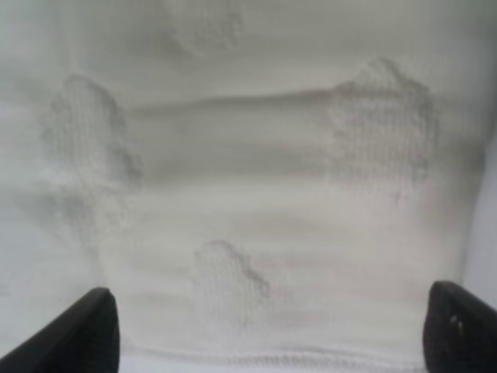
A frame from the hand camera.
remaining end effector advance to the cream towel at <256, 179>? 2.7 cm
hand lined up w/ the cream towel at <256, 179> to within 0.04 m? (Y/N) Y
